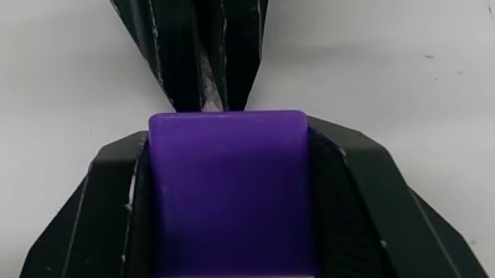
the purple block - width (cm)	2.6
